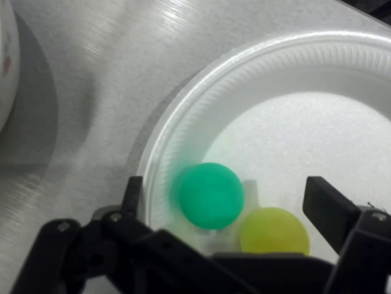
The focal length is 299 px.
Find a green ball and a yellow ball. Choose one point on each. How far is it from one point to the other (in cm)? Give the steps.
Green ball: at (211, 195), depth: about 18.0 cm
Yellow ball: at (275, 231), depth: about 18.4 cm
Offset across the image: about 4.5 cm
Depth offset = 18.4 - 18.0 = 0.4 cm
Total distance = sqrt(offset across the image^2 + depth offset^2) = sqrt(4.5^2 + 0.4^2) = 4.5 cm
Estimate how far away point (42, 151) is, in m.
0.209
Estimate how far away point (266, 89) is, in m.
0.195
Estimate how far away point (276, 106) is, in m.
0.202
